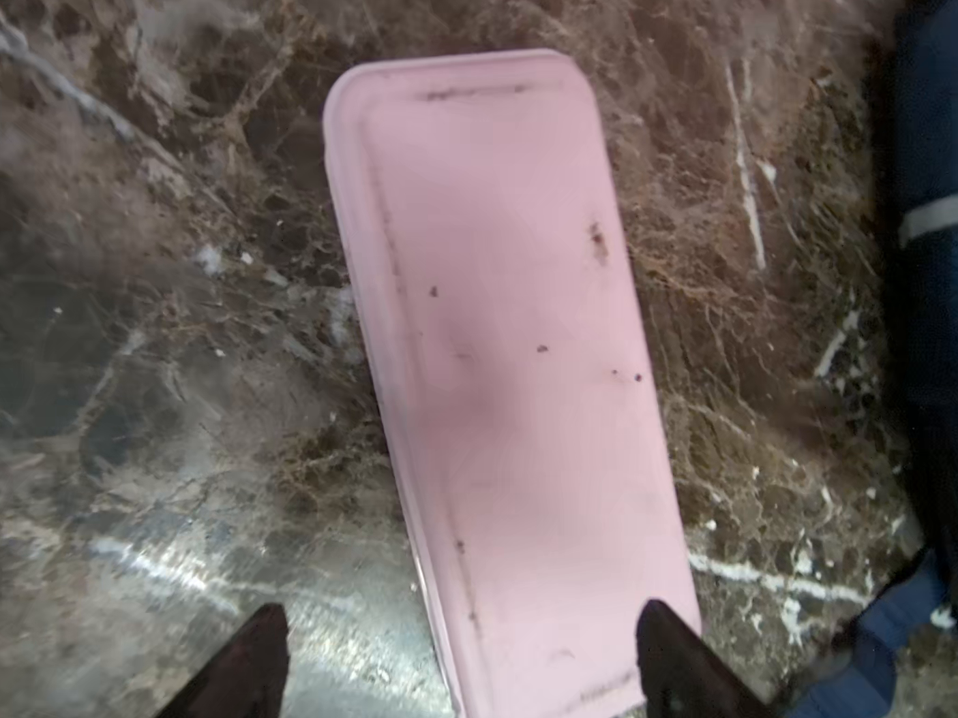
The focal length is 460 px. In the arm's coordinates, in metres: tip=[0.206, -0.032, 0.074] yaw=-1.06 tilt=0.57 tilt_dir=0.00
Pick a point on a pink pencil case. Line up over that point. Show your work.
Pink pencil case: pixel (510, 395)
Spot straight below the gripper: (417, 553)
Gap right in the picture ≈ 0.028 m
Gap up in the picture ≈ 0.044 m
Picture right, in the arm's axes = (cos(yaw), sin(yaw)) = (cos(-1.06), sin(-1.06)) = (0.489, -0.872)
Picture up, in the arm's axes = (-sin(yaw), cos(yaw)) = (0.872, 0.489)
Move = gap right × picture right + gap up × picture up = 0.028 × (0.489, -0.872) + 0.044 × (0.872, 0.489) = (0.052, -0.003) m
Target = tip + move = (0.206, -0.032) + (0.052, -0.003) = (0.258, -0.035) m
Distance to move = √(0.052² + (-0.003)²) = 0.052 m
Lined up to begin with (within 0.02 m)? 0.052 ≥ 0.02, so no
